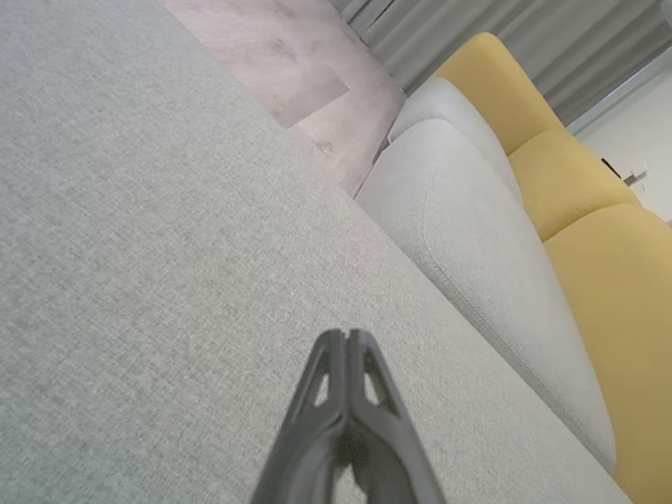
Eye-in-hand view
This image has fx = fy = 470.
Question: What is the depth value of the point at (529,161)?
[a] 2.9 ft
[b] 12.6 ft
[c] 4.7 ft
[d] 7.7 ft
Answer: [d] 7.7 ft

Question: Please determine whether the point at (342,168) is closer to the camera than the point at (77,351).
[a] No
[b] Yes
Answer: [a] No

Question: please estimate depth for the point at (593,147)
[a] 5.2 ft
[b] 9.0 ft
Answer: [b] 9.0 ft

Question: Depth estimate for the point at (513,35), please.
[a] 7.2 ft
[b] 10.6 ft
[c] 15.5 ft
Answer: [b] 10.6 ft

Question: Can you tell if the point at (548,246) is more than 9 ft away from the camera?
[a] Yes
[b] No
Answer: [b] No

